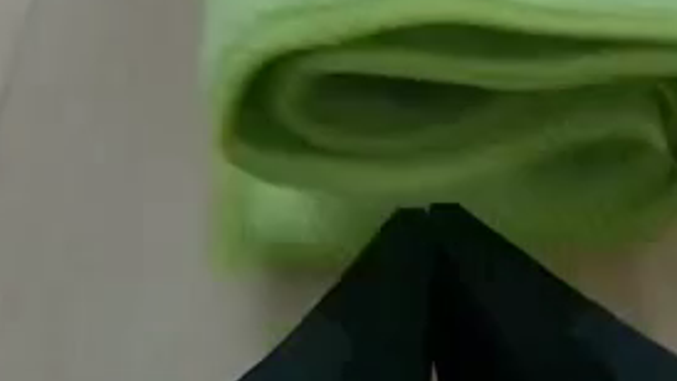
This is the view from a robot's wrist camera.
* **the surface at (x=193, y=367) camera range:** 12 centimeters
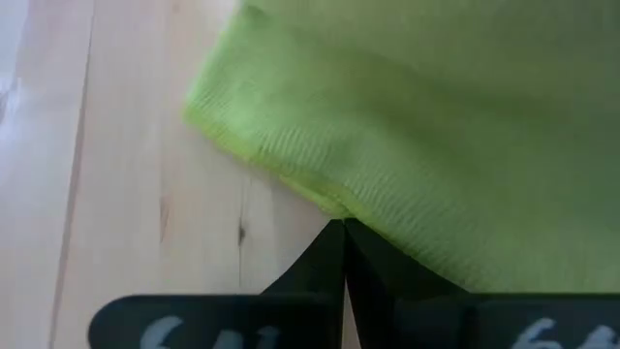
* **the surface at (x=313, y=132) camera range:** 12 centimeters
